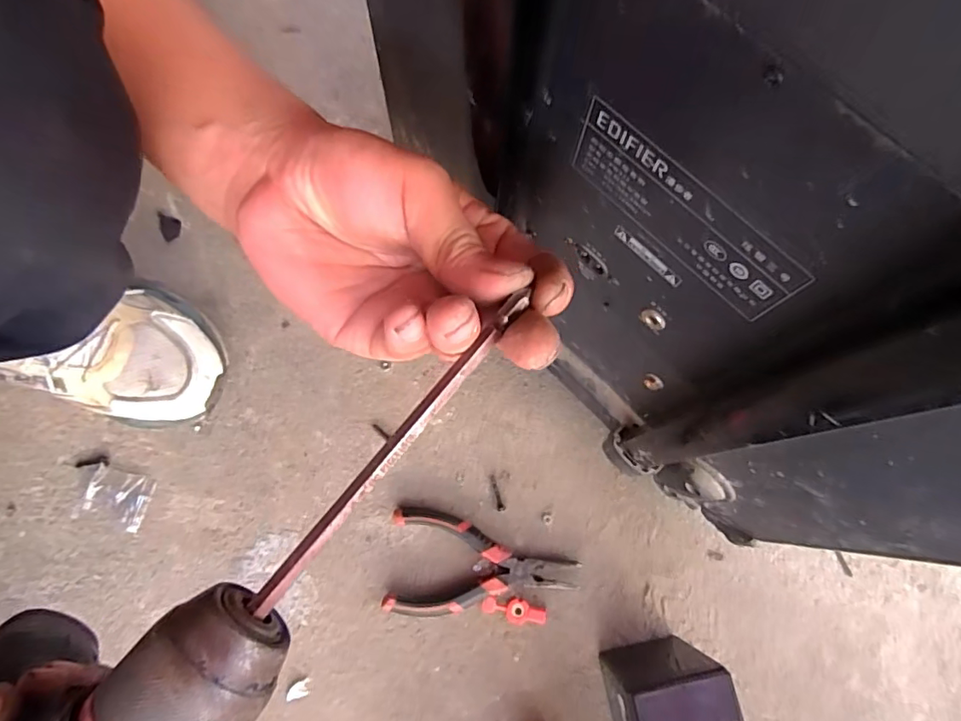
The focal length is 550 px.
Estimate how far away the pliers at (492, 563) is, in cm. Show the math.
Opposite edges: (380, 605), (581, 564)
Real size across the line of sight ≈ 15.7 cm
Size in pixels = √((581 - 380)² + (605 - 564)²) = 205 px
Distance = focal length × real size / size in pixels = 550 × 15.7 / 205 = 42.1 cm
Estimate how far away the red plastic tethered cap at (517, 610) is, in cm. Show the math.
Opposite edges: (481, 603), (546, 617)
Real size across the line of sight ≈ 5.0 cm
Size in pixels = √((546 - 481)² + (617 - 603)²) = 66 px
Distance = focal length × real size / size in pixels = 550 × 5.0 / 66 = 41.7 cm
